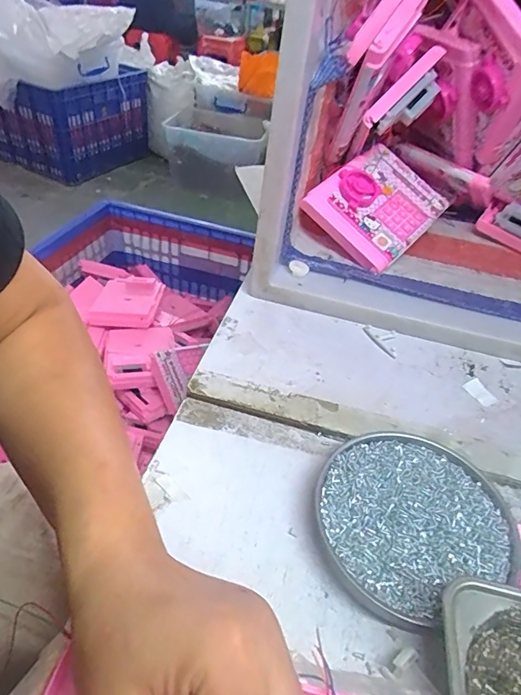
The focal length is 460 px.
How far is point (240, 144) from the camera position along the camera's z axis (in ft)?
6.925

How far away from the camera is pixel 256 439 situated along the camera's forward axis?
1.247 feet

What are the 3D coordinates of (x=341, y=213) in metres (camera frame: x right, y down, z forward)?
(0.098, -0.162, 0.553)

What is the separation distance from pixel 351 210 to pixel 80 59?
1.989 m

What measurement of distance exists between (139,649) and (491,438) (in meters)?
0.331

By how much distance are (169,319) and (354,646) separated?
0.832 meters

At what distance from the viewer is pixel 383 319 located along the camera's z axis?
48.9 cm

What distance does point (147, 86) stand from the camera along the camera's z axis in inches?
93.93

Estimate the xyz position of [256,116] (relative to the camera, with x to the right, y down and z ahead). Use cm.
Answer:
(-2.0, -109.3, 216.5)

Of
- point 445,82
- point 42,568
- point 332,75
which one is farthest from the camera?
point 445,82

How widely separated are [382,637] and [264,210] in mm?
361

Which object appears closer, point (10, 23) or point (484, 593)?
point (484, 593)

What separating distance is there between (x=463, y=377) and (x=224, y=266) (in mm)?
858

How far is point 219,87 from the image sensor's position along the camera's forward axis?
235.6cm

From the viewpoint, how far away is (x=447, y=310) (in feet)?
1.646

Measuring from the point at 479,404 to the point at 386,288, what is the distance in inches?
6.41

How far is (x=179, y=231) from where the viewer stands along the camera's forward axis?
46.82 inches

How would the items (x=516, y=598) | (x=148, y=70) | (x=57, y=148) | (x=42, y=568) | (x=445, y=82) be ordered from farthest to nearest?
(x=148, y=70)
(x=57, y=148)
(x=445, y=82)
(x=42, y=568)
(x=516, y=598)

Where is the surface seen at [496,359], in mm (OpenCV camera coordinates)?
(244, 12, 472)

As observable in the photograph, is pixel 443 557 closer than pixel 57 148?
Yes

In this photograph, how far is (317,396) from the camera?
41.3 centimetres

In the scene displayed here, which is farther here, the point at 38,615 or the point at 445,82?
the point at 445,82

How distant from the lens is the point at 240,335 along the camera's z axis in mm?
465
